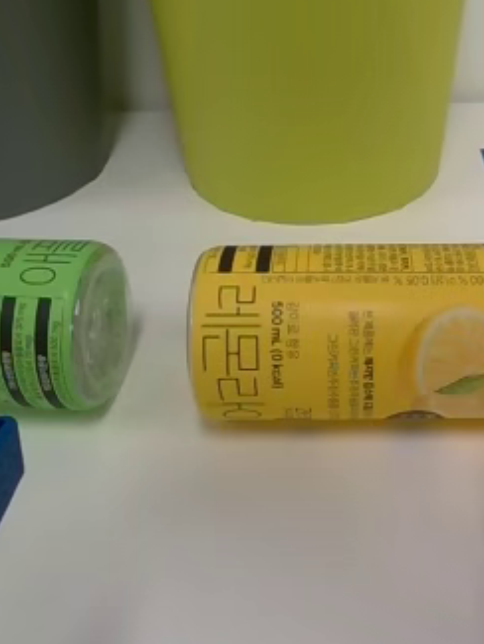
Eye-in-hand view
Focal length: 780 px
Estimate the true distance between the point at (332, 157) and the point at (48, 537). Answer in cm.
about 22.6 centimeters

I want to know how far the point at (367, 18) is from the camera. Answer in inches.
about 13.6 inches

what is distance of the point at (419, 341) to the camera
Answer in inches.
about 10.1 inches

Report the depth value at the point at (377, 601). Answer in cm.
about 24.2 centimeters

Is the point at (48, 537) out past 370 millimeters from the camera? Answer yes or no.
no

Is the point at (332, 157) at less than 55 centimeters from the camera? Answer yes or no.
yes

